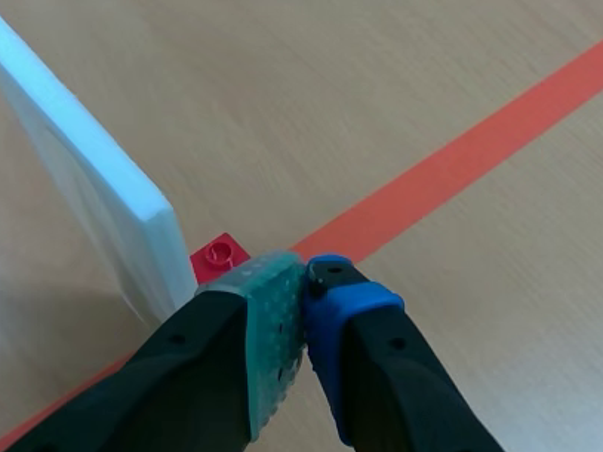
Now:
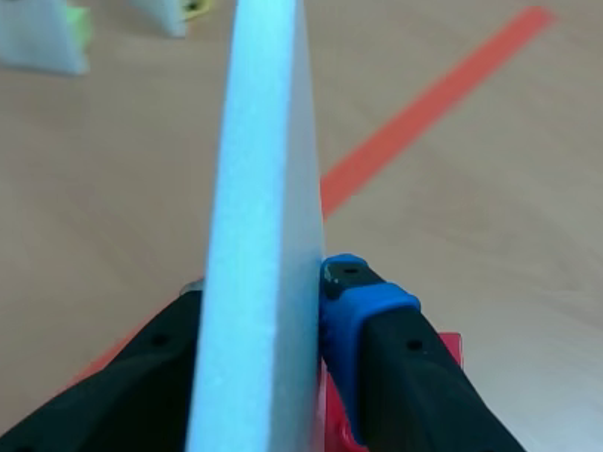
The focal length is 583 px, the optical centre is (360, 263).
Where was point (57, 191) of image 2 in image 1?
[224, 68]
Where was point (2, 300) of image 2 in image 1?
[158, 183]
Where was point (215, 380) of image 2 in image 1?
moved
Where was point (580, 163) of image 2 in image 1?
out of view
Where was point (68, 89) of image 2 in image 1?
out of view
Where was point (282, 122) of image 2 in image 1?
moved
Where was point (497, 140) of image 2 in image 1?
out of view
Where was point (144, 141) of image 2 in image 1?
[325, 22]
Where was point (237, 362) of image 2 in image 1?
moved
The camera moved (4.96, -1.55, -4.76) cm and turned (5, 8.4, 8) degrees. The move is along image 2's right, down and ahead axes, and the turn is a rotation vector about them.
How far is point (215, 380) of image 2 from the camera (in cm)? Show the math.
Same point in image 1: it moved, so can't triangulate
Estimated depth ~ 6.5 cm
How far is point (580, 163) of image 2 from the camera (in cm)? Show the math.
Same point in image 1: out of view, so can't triangulate
Estimated depth ~ 33.4 cm
